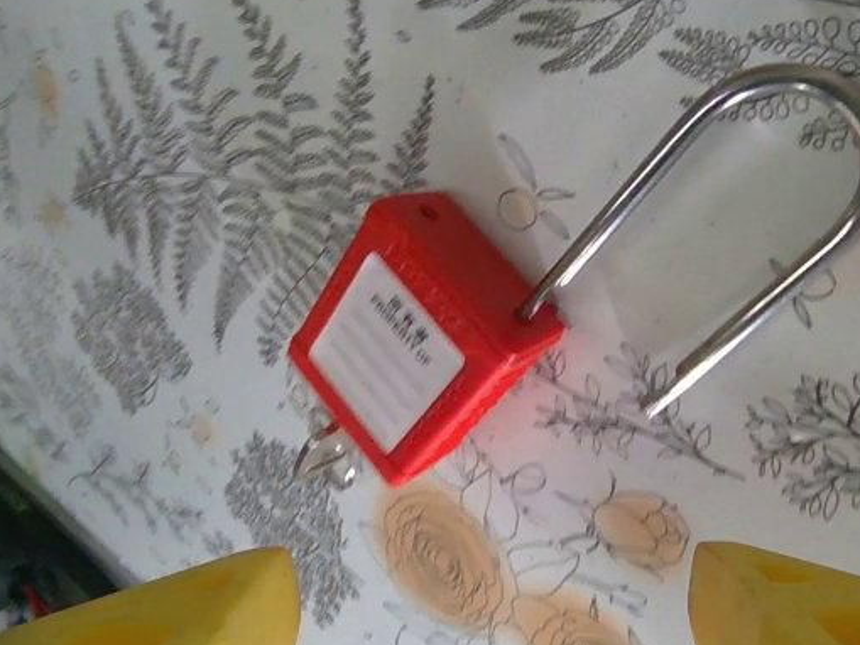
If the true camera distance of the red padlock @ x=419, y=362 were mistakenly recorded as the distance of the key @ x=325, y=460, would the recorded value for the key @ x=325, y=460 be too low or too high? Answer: too low
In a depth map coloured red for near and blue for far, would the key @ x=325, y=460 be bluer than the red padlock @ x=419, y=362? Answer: yes
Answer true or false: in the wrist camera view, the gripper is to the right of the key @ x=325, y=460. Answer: true
